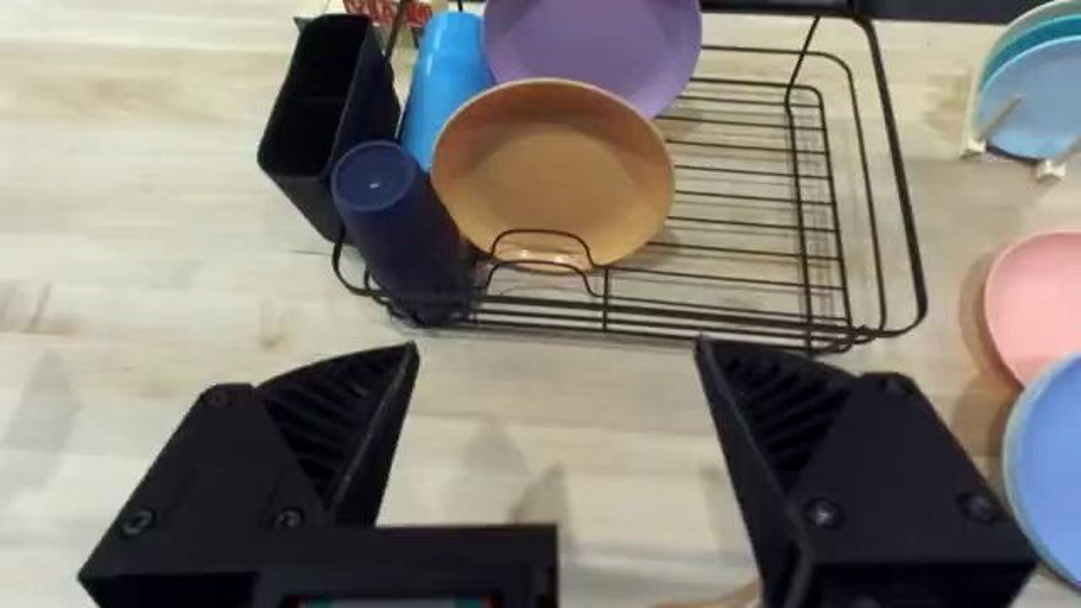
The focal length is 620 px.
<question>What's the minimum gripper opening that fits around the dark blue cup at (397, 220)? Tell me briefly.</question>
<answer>61 millimetres, roughly.</answer>
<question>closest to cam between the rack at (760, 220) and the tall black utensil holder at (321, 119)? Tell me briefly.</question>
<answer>Should be the tall black utensil holder.</answer>
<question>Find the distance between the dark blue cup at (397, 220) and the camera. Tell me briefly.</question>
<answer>Roughly 372 millimetres from the viewpoint.</answer>
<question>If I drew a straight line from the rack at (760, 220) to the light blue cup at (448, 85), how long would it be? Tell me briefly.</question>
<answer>Close to 290 millimetres.</answer>
